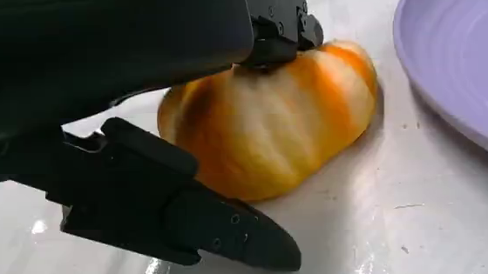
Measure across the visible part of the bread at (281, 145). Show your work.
Physical size ≈ 5.2 cm
Endpoints: (256, 70), (296, 188)
Apparent size = sqrt((296 - 256)^2 + (188 - 70)^2) = 125 px
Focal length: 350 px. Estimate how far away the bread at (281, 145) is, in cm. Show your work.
Depth = focal length * physical size / apparent size = 350 * 5.2 / 125 = 14.6 cm
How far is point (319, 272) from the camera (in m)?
0.125
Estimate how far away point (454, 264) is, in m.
0.111
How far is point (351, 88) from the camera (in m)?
0.144
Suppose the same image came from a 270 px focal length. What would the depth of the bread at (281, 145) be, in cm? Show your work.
Depth = focal length * physical size / apparent size = 270 * 5.2 / 125 = 11.2 cm
